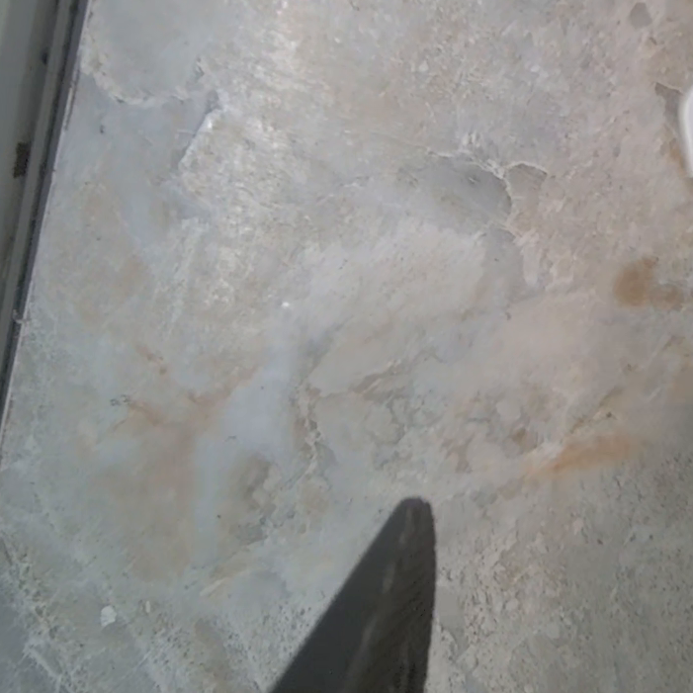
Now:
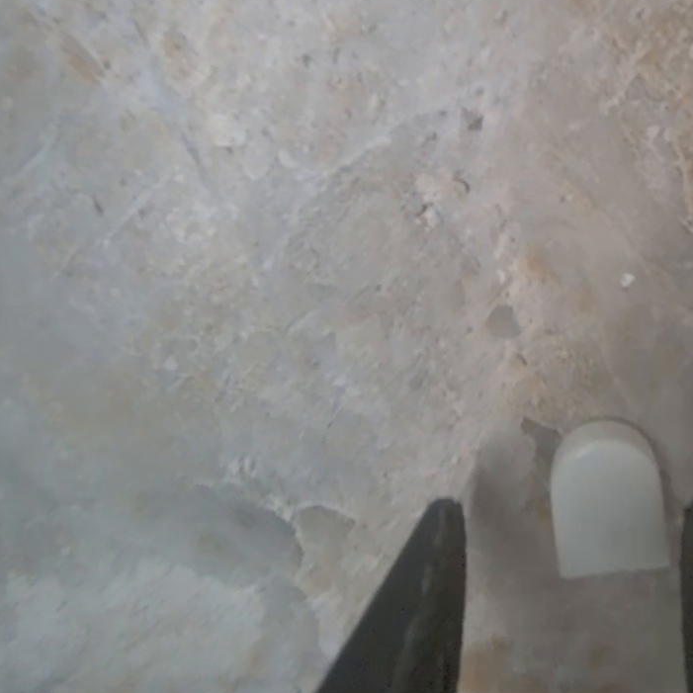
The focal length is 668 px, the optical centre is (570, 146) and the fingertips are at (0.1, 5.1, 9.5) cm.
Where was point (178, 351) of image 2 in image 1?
[428, 57]
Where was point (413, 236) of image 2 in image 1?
out of view
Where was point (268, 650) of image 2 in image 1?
[487, 285]
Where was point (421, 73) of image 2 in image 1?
out of view
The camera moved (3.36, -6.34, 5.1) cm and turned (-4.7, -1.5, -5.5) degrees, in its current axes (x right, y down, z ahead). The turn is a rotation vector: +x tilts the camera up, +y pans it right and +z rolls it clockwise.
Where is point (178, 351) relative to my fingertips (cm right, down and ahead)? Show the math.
In image 1: (428, 57)
Lens distortion: small
With the camera's turn undone = (428, 57) rotated by (4.7, 1.5, 5.5) degrees = (456, -11)
Parallax in y = -11 - 351 = -362 px
Pixels from centre = -11 - 146 = -157 px
Depth = (focal length * move down - pixels from centre * move ahead) / parallax = (668 * (-6.34) - (-157) * 5.1) / (-362) = (-4235.12 - (-800.7)) / (-362) = -3434.42 / (-362) = 9.5 cm
Right of the camera ~ -5.6 cm
Down from the camera ~ 2.7 cm
From the fingertips = (right, down, depth) - fingertips = (-5.6, 2.7, 9.5) - (0.1, 5.1, 9.5) = (-5.7, -2.4, 0.0) cm
Between the fingers? no
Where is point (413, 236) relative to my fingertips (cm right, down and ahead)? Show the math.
In image 1: out of view, so can't triangulate
Depth by eye ~ 9.7 cm
Right of the camera = (x - centre x) * depth / focal length = (413 - 570) * 9.7 / 668 = -2.3 cm
Down from the camera = (y - centre y) * depth / focal length = (236 - 146) * 9.7 / 668 = 1.3 cm
From the fingertips = (right, down, depth) - fingertips = (-2.3, 1.3, 9.7) - (0.1, 5.1, 9.5) = (-2.4, -3.8, 0.2) cm
Between the fingers? no
